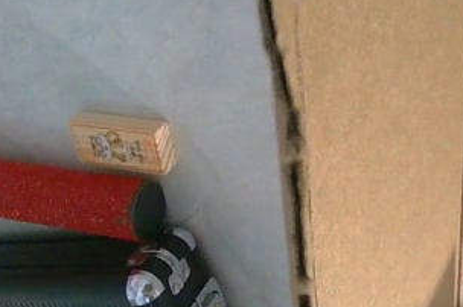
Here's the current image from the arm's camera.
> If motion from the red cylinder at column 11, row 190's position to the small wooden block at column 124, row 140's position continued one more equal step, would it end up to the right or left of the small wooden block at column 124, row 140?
Right.
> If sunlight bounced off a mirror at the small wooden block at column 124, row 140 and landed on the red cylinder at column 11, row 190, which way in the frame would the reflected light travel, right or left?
Left.
